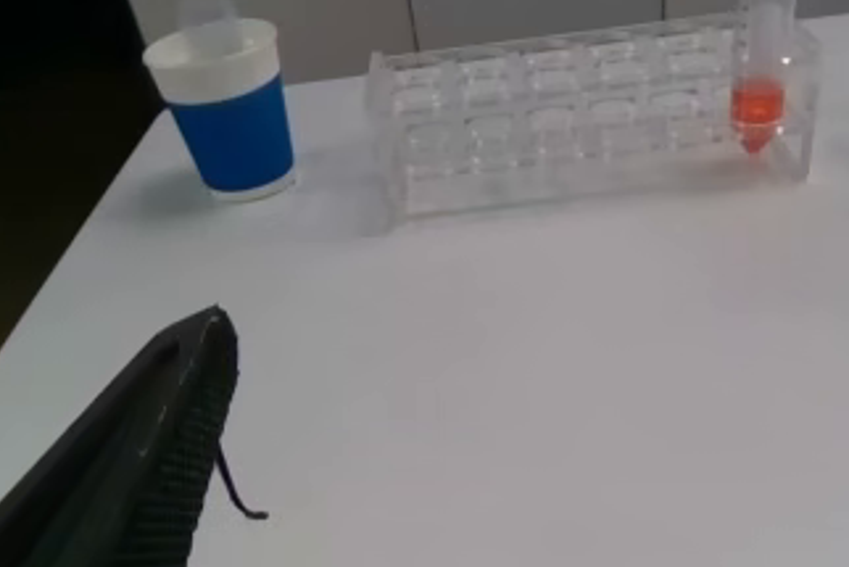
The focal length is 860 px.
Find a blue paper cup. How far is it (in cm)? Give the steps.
Pixel: (222, 93)
Opposite edges: (213, 60), (240, 200)
Size in the image = sqrt((240 - 213)**2 + (200 - 60)**2) = 143 px
True size ~ 8.6 cm
Distance = focal length * true size / size in the image = 860 * 8.6 / 143 = 51.7 cm
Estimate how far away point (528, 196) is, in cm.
48.3
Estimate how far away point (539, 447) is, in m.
0.34
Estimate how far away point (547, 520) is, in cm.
31.4
